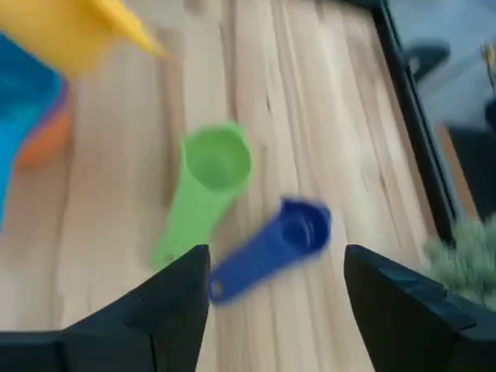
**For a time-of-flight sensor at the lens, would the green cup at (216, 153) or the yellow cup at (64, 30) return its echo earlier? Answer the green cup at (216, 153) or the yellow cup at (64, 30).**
the yellow cup

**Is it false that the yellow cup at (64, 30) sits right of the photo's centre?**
yes

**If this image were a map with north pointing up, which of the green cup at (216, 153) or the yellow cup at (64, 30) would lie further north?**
the yellow cup

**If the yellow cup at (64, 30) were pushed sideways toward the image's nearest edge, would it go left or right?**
left

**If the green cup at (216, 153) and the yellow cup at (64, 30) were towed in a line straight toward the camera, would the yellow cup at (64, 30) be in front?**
yes

